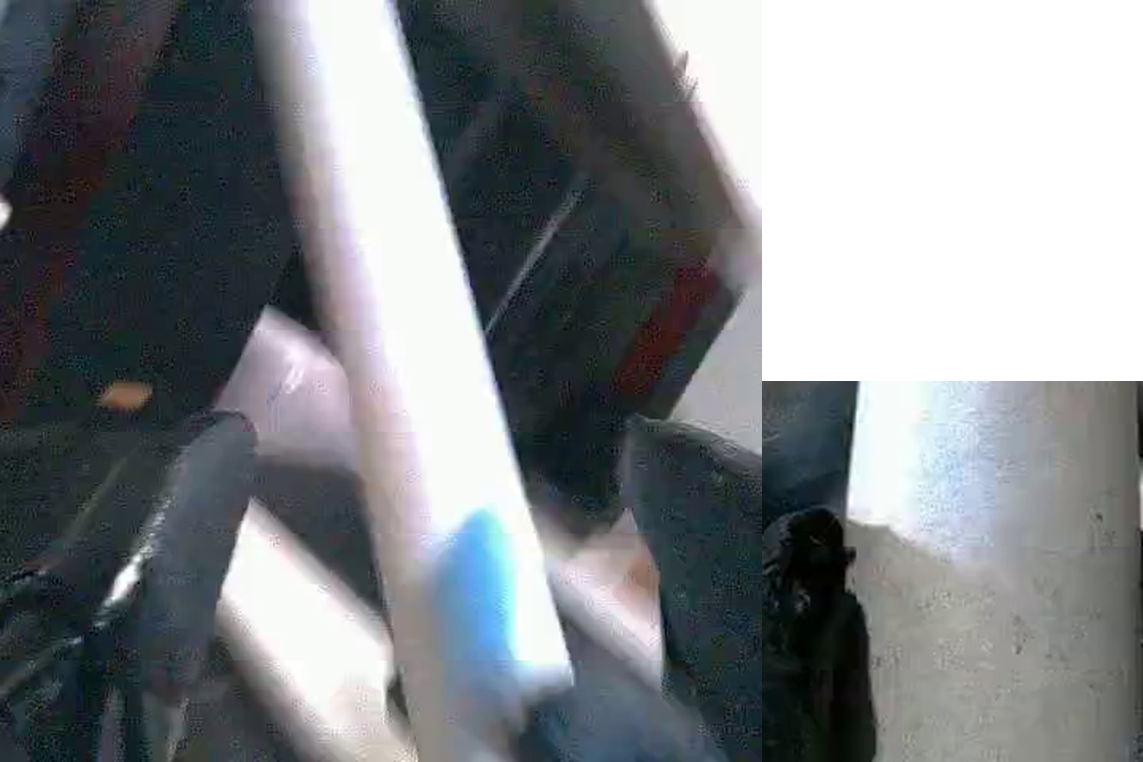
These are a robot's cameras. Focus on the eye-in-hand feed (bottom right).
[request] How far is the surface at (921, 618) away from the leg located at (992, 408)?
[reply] Around 2.7 cm
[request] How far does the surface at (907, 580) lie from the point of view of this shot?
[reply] Around 8.9 cm
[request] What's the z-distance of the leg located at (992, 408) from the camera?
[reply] Around 9.1 cm
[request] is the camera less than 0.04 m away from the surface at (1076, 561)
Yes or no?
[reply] No
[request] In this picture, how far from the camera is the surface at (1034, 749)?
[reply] Around 8.4 cm
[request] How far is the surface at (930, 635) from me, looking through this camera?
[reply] Around 8.7 cm
